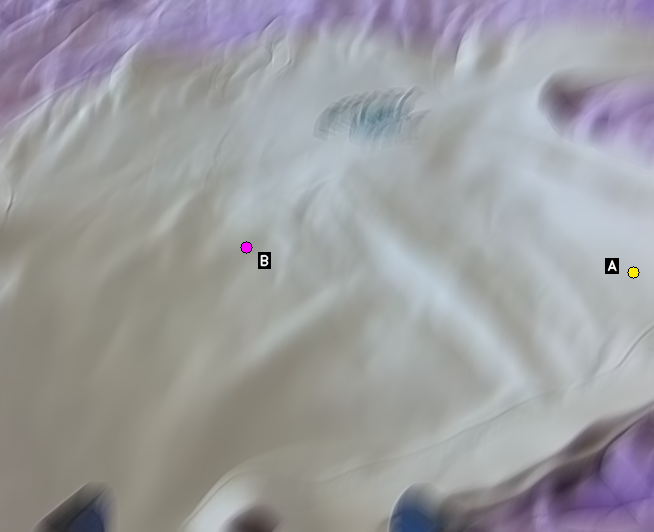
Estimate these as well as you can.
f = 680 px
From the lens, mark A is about 386 millimeters away.
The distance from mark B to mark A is 241 millimeters.
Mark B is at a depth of 419 millimeters.
